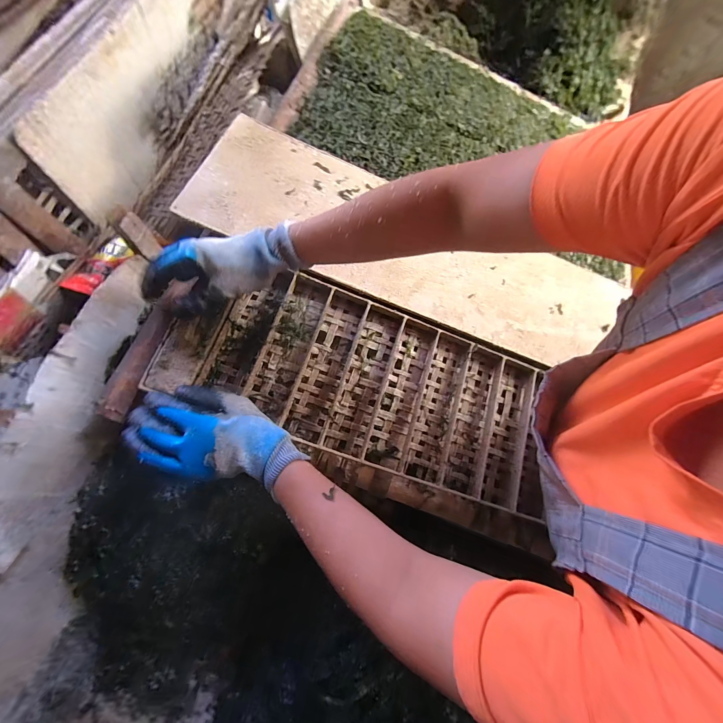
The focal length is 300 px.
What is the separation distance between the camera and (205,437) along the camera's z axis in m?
0.328

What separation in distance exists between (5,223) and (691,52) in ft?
6.338

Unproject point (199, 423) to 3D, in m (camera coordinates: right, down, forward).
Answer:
(-0.174, 0.067, 0.326)

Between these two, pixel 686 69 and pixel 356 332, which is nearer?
pixel 356 332

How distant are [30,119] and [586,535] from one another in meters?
0.714

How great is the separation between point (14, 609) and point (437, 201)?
71.9cm

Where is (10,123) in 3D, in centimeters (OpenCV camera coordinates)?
(-41.6, -28.3, 36.1)

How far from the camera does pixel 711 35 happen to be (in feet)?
3.267

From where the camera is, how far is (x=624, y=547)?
0.180 metres

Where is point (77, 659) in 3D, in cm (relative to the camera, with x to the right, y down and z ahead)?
(-42.7, 44.9, 45.9)

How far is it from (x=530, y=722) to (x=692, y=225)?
11.16 inches

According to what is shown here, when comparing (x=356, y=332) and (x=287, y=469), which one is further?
(x=356, y=332)

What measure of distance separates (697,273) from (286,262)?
333 millimetres

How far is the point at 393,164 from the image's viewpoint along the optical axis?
22.48 inches

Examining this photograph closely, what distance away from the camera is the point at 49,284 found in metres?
0.395

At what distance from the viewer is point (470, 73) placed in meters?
0.700

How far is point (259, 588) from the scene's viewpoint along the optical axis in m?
0.441

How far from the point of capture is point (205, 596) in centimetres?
43.3

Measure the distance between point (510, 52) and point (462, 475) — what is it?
116.6 centimetres

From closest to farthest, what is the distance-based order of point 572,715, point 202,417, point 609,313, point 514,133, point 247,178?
point 572,715 < point 202,417 < point 247,178 < point 609,313 < point 514,133

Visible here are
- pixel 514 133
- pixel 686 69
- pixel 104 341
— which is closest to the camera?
pixel 104 341

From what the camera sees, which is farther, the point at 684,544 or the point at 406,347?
the point at 406,347

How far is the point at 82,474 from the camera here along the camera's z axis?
1.439 feet
